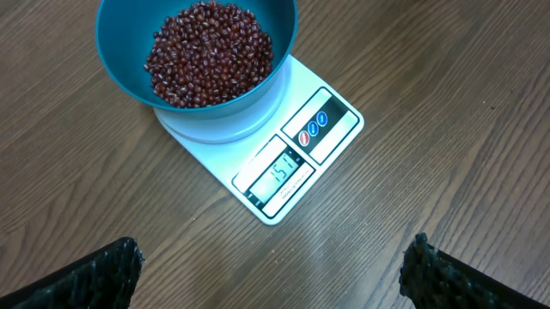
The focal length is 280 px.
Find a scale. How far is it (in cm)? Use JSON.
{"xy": [268, 148], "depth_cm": 28.2}
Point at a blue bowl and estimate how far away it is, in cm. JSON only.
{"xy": [131, 18], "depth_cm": 25.9}
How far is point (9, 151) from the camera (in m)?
0.312
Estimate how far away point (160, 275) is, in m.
0.275
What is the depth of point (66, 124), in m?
0.318
